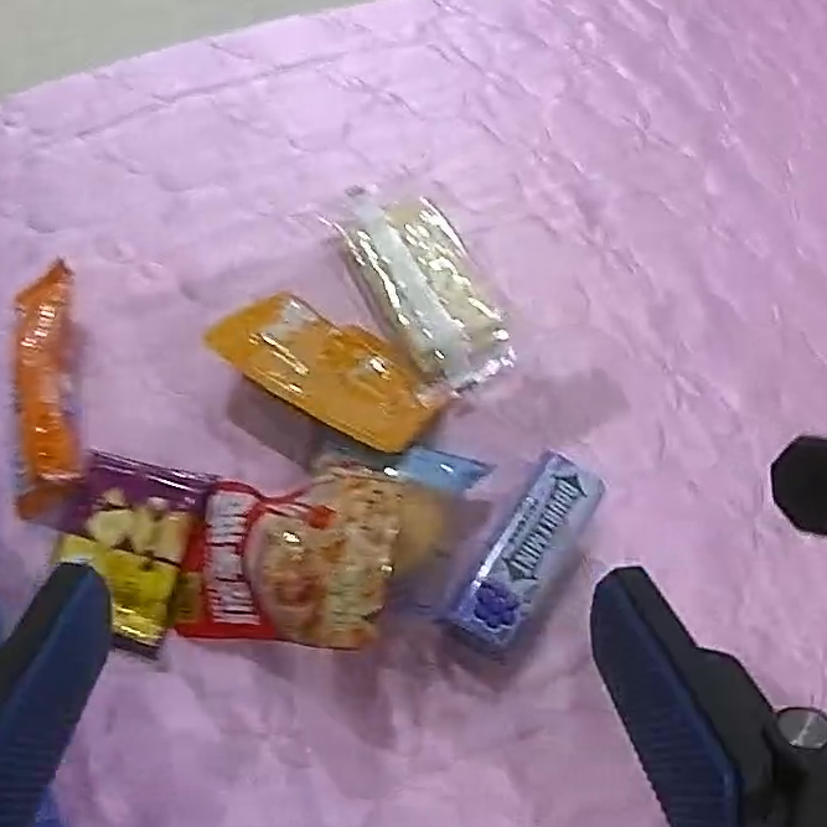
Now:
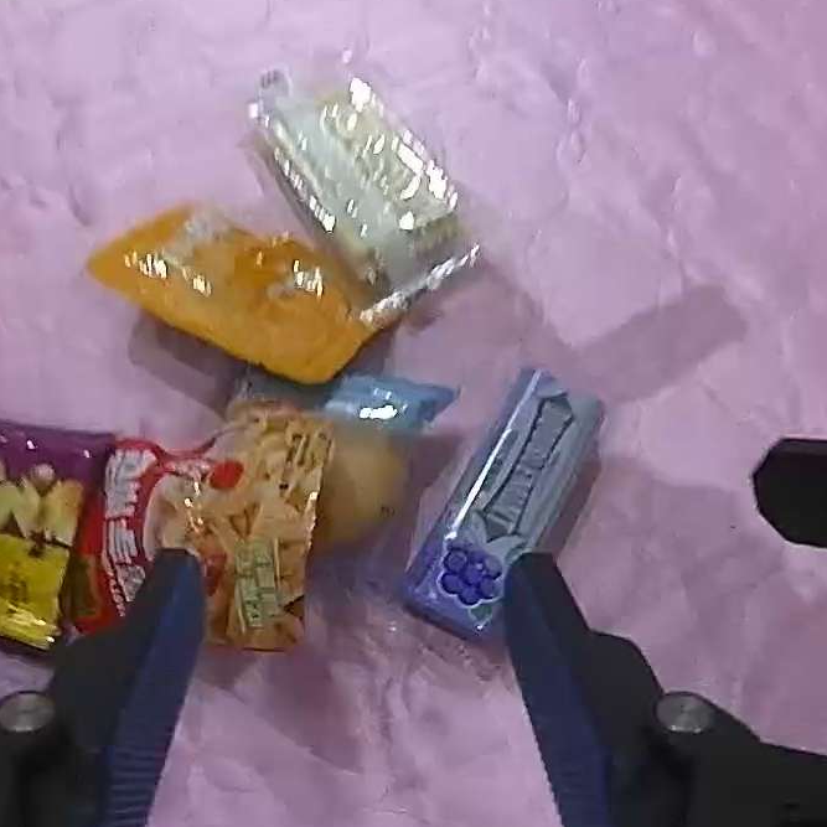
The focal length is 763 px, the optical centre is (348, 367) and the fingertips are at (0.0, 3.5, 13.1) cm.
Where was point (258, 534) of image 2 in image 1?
[346, 562]
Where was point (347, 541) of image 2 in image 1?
[405, 574]
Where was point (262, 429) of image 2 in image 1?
[348, 484]
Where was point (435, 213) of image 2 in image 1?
[485, 321]
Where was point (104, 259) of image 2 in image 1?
[217, 335]
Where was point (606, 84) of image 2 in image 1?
[629, 214]
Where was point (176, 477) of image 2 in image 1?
[276, 516]
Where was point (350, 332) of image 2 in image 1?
[413, 412]
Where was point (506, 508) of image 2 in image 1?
[526, 558]
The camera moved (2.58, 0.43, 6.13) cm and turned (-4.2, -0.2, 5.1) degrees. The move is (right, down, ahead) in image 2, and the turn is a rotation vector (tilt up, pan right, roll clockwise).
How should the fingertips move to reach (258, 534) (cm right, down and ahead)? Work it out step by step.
Same point in image 1: (346, 562)
Lens distortion: small
With the camera's turn undone = (346, 562) rotated by (4.2, 0.2, -5.1) degrees = (363, 503)
Parallax in x = 363 - 258 = 105 px
Pixels from centre = 363 - 348 = 15 px
Depth = (focal length × move right - pixels from centre × move ahead) / parallax = (763 × 2.58 - 15 × 6.13) / 105 = (1968.54 - 91.95) / 105 = 1876.59 / 105 = 17.9 cm
Right of the camera = (x - centre x) × depth / focal length = (258 - 348) × 17.9 / 763 = -2.1 cm
Down from the camera = (y - centre y) × depth / focal length = (534 - 367) × 17.9 / 763 = 3.9 cm
From the fingertips = (right, down, depth) - fingertips = (-2.1, 3.9, 17.9) - (0.0, 3.5, 13.1) = (-2.1, 0.4, 4.8) cm
Is that point where the fingertips would close? no
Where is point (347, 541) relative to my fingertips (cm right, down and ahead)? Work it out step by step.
Same point in image 1: (405, 574)
Lens distortion: small
With the camera's turn undone = (405, 574) rotated by (4.2, 0.2, -5.1) degrees = (422, 509)
Parallax in x = 422 - 347 = 75 px
Pixels from centre = 422 - 348 = 74 px
Depth = (focal length × move right - pixels from centre × move ahead) / parallax = (763 × 2.58 - 74 × 6.13) / 75 = (1968.54 - 453.62) / 75 = 1514.92 / 75 = 20.2 cm
Right of the camera = (x - centre x) × depth / focal length = (347 - 348) × 20.2 / 763 = 0.0 cm
Down from the camera = (y - centre y) × depth / focal length = (541 - 367) × 20.2 / 763 = 4.6 cm
From the fingertips = (right, down, depth) - fingertips = (0.0, 4.6, 20.2) - (0.0, 3.5, 13.1) = (0.0, 1.1, 7.1) cm
Is that point where the fingertips would close? no
